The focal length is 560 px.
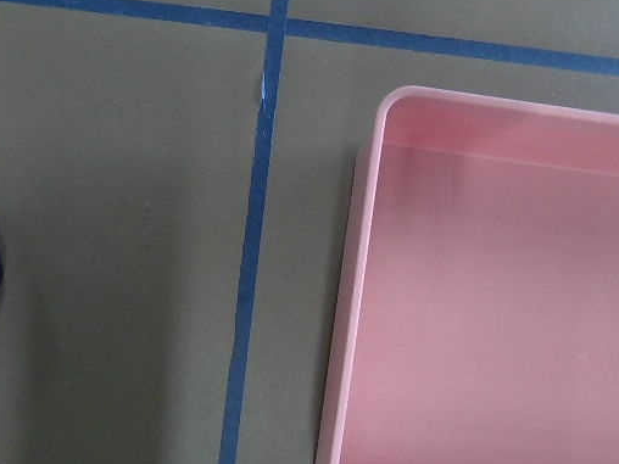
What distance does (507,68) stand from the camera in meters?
0.347

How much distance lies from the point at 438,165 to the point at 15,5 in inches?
10.53

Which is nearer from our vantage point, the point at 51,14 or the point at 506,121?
the point at 506,121

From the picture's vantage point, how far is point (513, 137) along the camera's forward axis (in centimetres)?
29.2

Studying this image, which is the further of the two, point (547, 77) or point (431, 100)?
point (547, 77)

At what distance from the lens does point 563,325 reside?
0.349 m

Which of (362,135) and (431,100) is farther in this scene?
(362,135)

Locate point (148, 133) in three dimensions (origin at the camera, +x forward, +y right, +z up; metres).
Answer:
(0.332, -0.096, 0.059)

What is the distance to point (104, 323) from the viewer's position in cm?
33.5

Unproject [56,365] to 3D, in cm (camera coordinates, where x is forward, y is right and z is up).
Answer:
(33.3, -15.3, -8.1)

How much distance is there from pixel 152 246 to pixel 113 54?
4.58 inches

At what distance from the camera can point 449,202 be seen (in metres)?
0.343

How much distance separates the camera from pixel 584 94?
350mm

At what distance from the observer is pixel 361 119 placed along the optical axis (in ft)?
1.119

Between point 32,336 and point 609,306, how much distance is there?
1.146 ft

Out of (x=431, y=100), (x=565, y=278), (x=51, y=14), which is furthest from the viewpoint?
(x=565, y=278)

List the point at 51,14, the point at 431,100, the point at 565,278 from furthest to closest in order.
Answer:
the point at 565,278 → the point at 51,14 → the point at 431,100

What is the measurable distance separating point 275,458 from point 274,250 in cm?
12.8

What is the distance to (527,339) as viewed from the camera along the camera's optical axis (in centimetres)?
34.8

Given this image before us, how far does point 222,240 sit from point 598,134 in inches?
8.10

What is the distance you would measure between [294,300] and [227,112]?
0.120 m

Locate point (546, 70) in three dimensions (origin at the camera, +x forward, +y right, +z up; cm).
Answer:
(34.8, 14.3, 9.8)

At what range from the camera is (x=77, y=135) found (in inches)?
12.94
